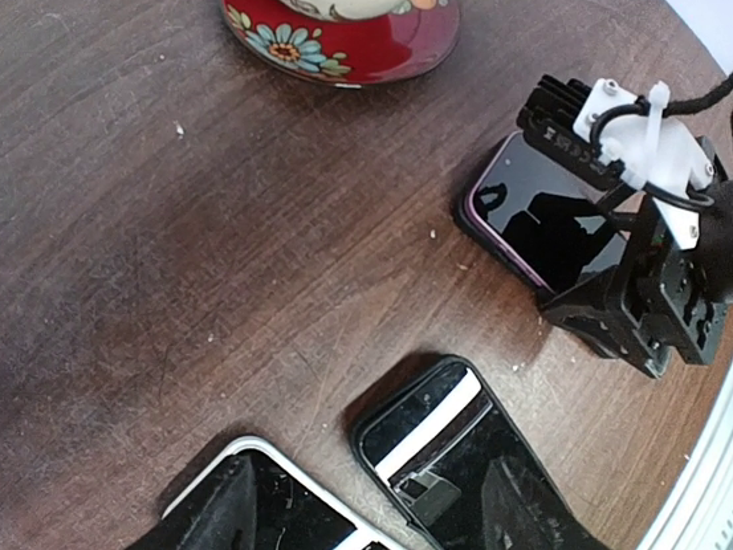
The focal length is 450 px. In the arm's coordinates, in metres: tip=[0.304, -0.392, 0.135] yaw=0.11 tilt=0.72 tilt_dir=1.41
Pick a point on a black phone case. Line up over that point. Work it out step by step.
Black phone case: pixel (363, 423)
Spot straight below the gripper: (312, 421)
Error right in the picture ≈ 0.023 m
Error up in the picture ≈ 0.000 m
Picture right, in the arm's axes = (cos(yaw), sin(yaw)) = (cos(0.11), sin(0.11)) = (0.994, 0.110)
Picture up, in the arm's axes = (-sin(yaw), cos(yaw)) = (-0.110, 0.994)
Move = error right × picture right + error up × picture up = 0.023 × (0.994, 0.110) + 0.000 × (-0.110, 0.994) = (0.023, 0.003) m
Goal = tip + move = (0.304, -0.392) + (0.023, 0.003) = (0.327, -0.389) m
Length of the move = √(0.023² + 0.003²) = 0.023 m
Lined up already (within 0.02 m)? 0.023 ≥ 0.02, so no
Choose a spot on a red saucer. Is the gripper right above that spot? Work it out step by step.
Red saucer: pixel (399, 45)
Spot straight below the gripper: (312, 421)
Error right in the picture ≈ 0.043 m
Error up in the picture ≈ 0.221 m
Picture right, in the arm's axes = (cos(yaw), sin(yaw)) = (cos(0.11), sin(0.11)) = (0.994, 0.110)
Picture up, in the arm's axes = (-sin(yaw), cos(yaw)) = (-0.110, 0.994)
Move = error right × picture right + error up × picture up = 0.043 × (0.994, 0.110) + 0.221 × (-0.110, 0.994) = (0.018, 0.224) m
Goal = tip + move = (0.304, -0.392) + (0.018, 0.224) = (0.322, -0.168) m
Length of the move = √(0.018² + 0.224²) = 0.225 m
Lined up (within 0.02 m)? 0.225 ≥ 0.02, so no
